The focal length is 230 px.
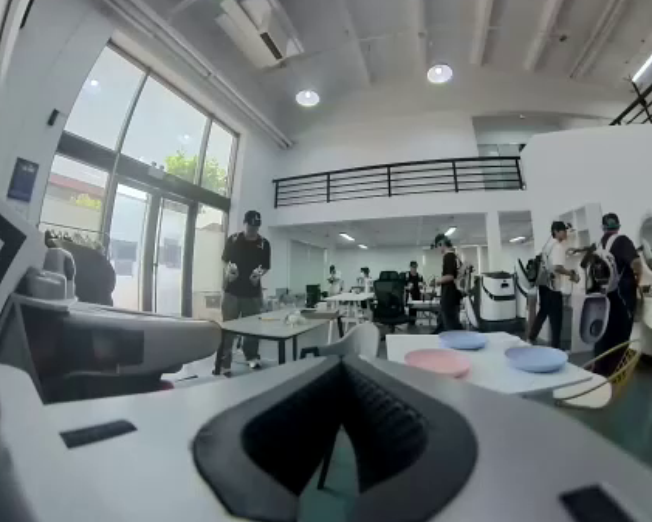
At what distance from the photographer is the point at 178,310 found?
12.369 feet

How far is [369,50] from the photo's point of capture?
12.936 feet

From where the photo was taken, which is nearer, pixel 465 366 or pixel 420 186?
pixel 465 366

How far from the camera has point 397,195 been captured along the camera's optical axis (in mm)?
4720

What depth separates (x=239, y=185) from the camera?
4.78 m

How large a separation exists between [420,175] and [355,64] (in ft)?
9.97

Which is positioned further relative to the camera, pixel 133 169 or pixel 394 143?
pixel 394 143

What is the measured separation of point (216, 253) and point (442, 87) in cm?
645.8

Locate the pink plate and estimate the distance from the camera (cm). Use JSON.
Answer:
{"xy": [437, 363], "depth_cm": 80.6}

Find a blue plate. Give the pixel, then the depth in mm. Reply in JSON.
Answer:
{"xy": [536, 360], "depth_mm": 662}

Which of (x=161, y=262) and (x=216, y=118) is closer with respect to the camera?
(x=161, y=262)

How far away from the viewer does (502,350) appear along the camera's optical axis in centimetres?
81.4

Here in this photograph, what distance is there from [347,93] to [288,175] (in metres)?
2.72

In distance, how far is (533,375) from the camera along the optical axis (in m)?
0.56

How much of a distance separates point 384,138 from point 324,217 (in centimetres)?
237.8

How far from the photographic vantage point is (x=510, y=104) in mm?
3788

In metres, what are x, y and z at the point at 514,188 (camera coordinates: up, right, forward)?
(1.500, 3.999, 3.906)

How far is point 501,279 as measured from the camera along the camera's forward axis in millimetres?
3274

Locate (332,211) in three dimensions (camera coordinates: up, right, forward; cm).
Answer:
(113.5, 13.7, 524.9)
